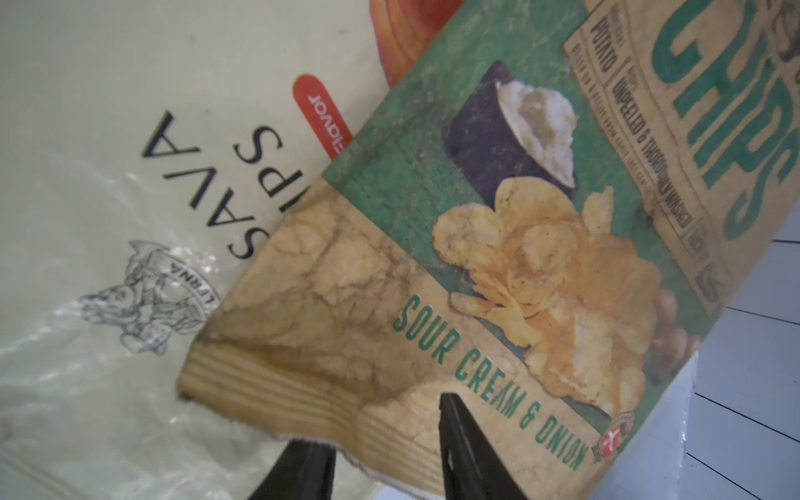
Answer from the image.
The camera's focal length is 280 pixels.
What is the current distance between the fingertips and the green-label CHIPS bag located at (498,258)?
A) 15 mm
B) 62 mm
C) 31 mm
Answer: B) 62 mm
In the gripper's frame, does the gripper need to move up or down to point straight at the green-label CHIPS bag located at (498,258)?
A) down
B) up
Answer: B) up
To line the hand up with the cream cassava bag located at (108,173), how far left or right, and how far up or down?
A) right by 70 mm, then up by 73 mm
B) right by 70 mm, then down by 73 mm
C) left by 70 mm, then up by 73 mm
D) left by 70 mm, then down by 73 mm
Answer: C) left by 70 mm, then up by 73 mm
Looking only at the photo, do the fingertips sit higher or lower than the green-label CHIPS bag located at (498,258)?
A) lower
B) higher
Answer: A) lower
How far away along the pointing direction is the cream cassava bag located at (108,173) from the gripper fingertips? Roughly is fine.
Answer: 7 mm
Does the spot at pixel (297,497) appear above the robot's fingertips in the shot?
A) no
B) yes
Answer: A) no
